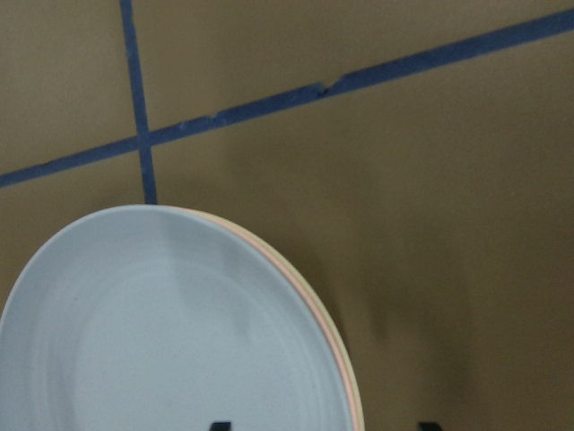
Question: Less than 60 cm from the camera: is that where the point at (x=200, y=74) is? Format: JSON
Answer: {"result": true}

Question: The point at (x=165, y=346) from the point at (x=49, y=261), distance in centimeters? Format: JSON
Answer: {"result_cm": 8.7}

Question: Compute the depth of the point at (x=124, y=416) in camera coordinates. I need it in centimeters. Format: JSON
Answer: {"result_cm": 26.1}

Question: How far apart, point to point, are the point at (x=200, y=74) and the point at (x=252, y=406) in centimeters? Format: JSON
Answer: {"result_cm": 20.2}

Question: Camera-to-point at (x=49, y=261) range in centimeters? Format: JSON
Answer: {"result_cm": 25.1}

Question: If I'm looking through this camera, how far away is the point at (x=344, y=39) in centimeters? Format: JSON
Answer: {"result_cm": 22.9}

